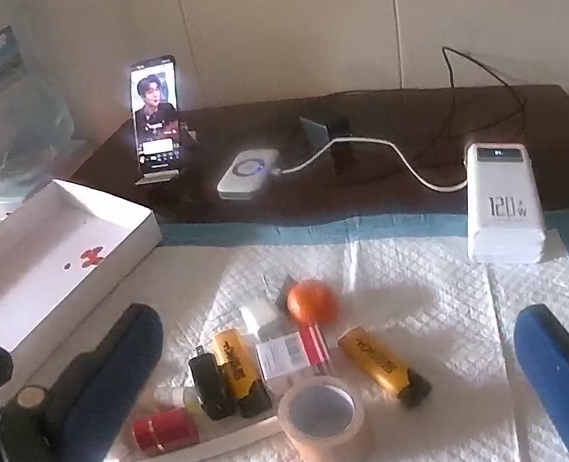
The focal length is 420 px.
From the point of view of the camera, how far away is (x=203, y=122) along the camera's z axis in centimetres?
72.5

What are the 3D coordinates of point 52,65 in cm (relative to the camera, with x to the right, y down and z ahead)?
(-54.9, -35.6, 81.0)

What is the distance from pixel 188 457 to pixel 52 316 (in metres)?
0.19

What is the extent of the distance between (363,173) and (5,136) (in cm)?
73.3

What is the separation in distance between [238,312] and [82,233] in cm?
28.0

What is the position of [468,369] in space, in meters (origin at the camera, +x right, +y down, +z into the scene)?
(0.130, 0.105, 0.274)

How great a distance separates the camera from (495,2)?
56.1 cm

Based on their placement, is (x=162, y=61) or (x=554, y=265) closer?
(x=554, y=265)

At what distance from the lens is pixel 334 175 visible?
51.0 cm

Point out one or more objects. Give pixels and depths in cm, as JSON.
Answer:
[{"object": "white box", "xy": [35, 267], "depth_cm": 47.8}, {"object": "tape roll", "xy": [323, 421], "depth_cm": 24.2}, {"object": "white power bank", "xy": [503, 199], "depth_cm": 34.5}]

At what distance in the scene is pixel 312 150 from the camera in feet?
1.87

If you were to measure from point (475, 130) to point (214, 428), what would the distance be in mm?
491

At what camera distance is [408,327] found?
1.048 ft

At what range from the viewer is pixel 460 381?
26.8cm

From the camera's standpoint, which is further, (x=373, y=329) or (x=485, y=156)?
(x=485, y=156)

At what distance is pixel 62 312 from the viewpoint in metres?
0.37

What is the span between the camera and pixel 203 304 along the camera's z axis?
386 millimetres

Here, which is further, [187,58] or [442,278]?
[187,58]
